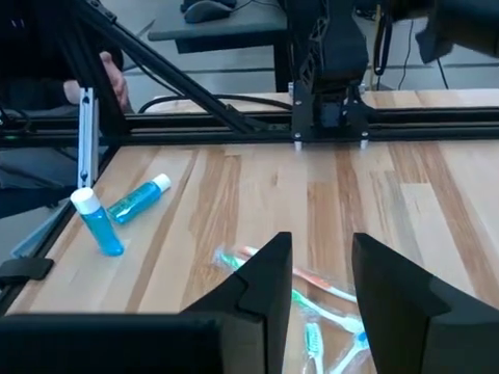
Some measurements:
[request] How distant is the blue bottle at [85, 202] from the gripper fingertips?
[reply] 330 mm
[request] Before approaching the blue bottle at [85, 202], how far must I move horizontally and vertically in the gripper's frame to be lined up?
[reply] left by 226 mm; down by 82 mm
